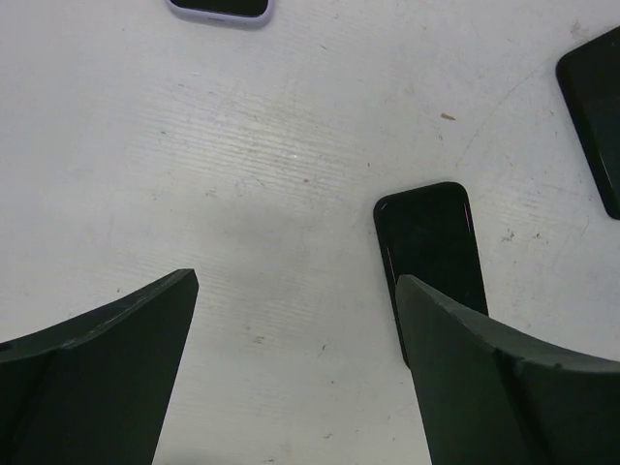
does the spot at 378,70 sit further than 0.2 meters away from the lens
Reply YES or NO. YES
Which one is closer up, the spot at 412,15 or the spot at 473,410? the spot at 473,410
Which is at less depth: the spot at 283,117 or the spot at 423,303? the spot at 423,303
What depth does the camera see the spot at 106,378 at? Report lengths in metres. around 0.086 meters
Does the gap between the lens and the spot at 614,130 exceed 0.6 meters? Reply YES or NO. NO
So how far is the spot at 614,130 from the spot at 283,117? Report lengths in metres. around 0.273 meters
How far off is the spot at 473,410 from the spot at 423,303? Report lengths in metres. around 0.040 meters
